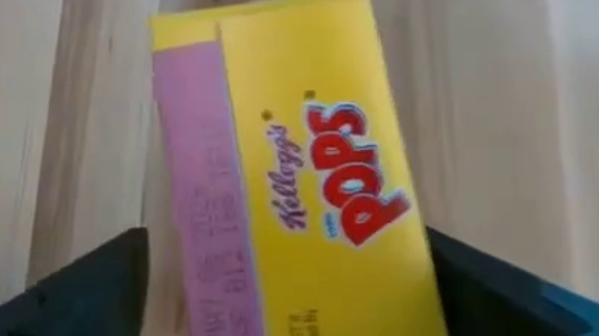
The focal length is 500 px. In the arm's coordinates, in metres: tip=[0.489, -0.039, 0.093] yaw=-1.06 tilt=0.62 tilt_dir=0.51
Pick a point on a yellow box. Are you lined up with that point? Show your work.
Yellow box: pixel (298, 240)
Spot straight below the gripper: (275, 240)
Offset right in the picture ≈ 0.001 m
Offset up in the picture ≈ -0.002 m
Picture right, in the arm's axes = (cos(yaw), sin(yaw)) = (cos(-1.06), sin(-1.06)) = (0.489, -0.872)
Picture up, in the arm's axes = (-sin(yaw), cos(yaw)) = (0.872, 0.489)
Move = offset right * picture right + offset up * picture up = 0.001 * (0.489, -0.872) + (-0.002) * (0.872, 0.489) = (-0.001, -0.002) m
Goal = tip + move = (0.489, -0.039) + (-0.001, -0.002) = (0.488, -0.041) m
Distance to move = sqrt((-0.001)^2 + (-0.002)^2) = 0.002 m
Lined up (within 0.02 m)? 0.002 < 0.02, so yes
